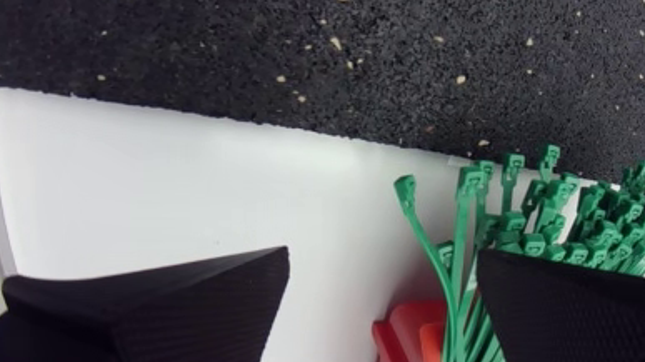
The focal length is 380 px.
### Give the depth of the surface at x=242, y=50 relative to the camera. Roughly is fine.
6in

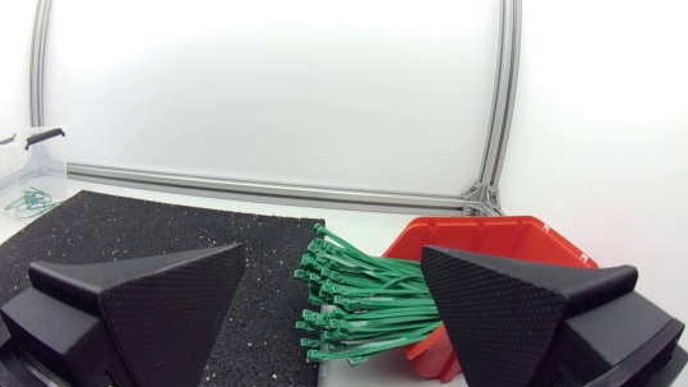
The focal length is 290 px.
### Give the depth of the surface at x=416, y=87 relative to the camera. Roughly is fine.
23in

